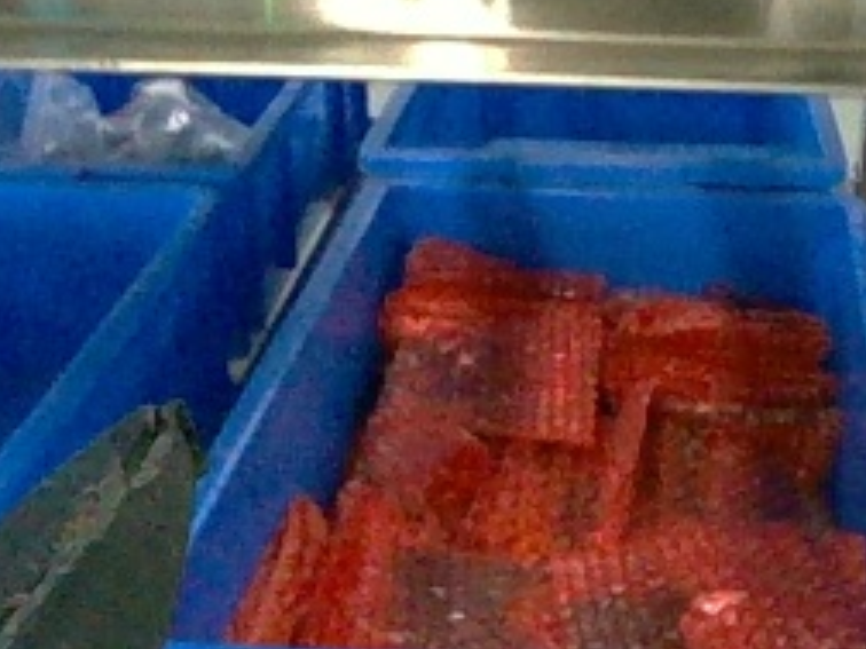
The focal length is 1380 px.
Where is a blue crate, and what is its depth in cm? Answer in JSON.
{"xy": [599, 156], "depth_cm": 99.8}
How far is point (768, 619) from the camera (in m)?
0.667
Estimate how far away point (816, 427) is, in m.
0.872
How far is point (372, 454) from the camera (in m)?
0.837
